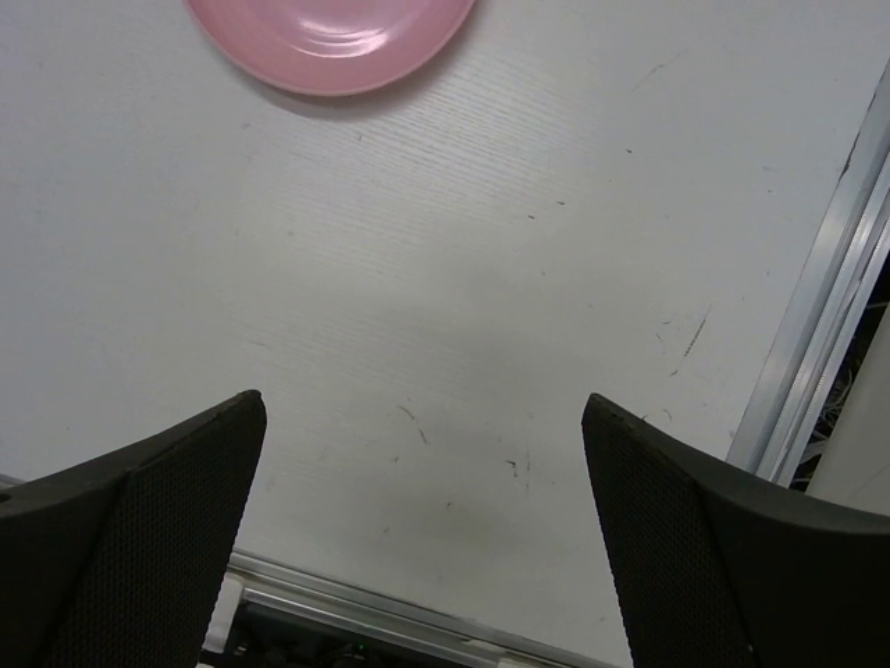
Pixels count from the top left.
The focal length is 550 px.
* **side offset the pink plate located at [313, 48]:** left by 82 millimetres
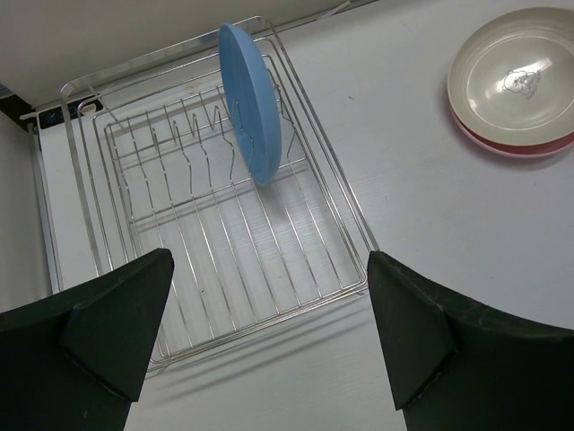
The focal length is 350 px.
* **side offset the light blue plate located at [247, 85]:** left by 30 millimetres
